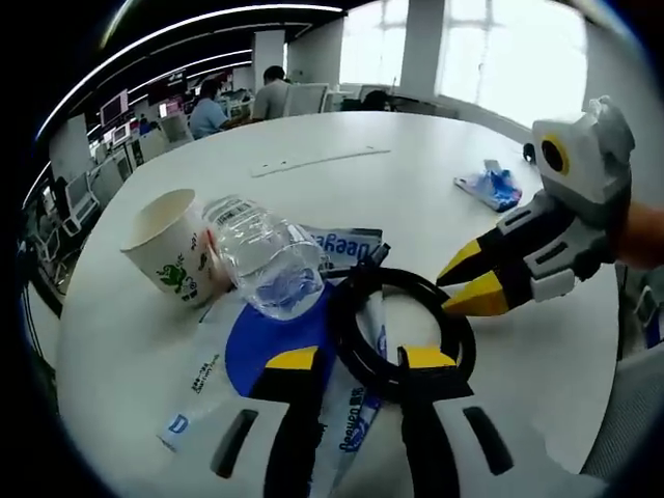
Prompt: Checking: how far is the blue wrapper at pixel (490, 189) from my camera right now in inches? Tell me briefly.
Response: 11.2 inches or so.

Prompt: The paper cup at pixel (171, 249) is how far from the camera in inches? Answer in a sentence.
Response: It's 4.2 inches away.

Prompt: nearer the camera? the spot at pixel (209, 146) or the spot at pixel (418, 189)
Answer in a sentence.
Response: It's the spot at pixel (418, 189).

Prompt: Please report the distance between the lens and the spot at pixel (479, 133). Give it in inches. Tell me briefly.
Response: Maybe 36.7 inches.

Prompt: What's the distance from my viewpoint to the thin white strip at pixel (316, 161) in inches? Answer in a sentence.
Response: It's about 14.5 inches away.

Prompt: Between the white round table at pixel (311, 130) and the spot at pixel (288, 172), which is nearer the lens? Answer in a sentence.
Response: The spot at pixel (288, 172) is in front.

